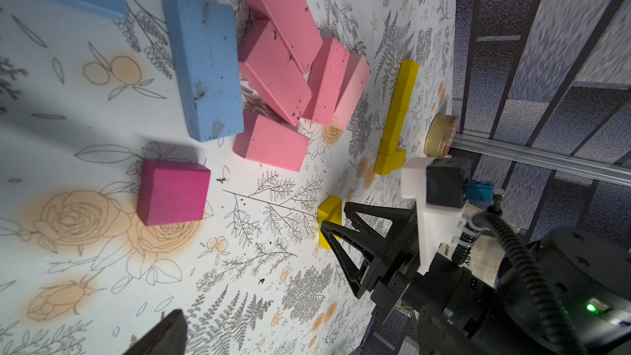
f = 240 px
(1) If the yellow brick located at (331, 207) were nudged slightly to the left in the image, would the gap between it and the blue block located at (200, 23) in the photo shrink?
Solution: Yes.
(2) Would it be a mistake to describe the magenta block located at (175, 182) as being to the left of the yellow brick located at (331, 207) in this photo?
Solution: No.
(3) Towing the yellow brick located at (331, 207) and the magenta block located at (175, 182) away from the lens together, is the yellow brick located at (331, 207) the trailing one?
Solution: No.
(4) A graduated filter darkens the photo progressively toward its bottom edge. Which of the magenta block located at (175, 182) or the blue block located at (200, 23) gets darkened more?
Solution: The magenta block.
